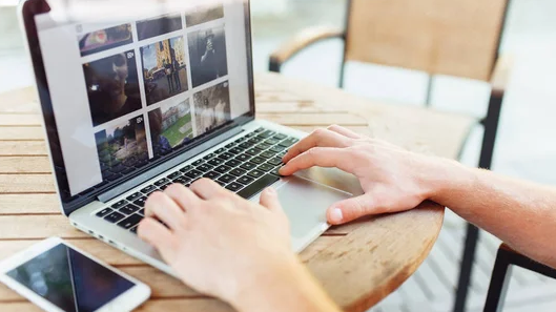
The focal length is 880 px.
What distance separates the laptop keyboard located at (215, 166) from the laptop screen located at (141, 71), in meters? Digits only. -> 0.141
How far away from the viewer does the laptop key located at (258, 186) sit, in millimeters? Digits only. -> 976
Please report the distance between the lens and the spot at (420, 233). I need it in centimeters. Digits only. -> 92.4
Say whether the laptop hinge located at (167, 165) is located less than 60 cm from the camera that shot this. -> No
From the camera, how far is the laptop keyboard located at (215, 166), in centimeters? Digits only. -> 101.1
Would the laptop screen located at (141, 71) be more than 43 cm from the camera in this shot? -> Yes
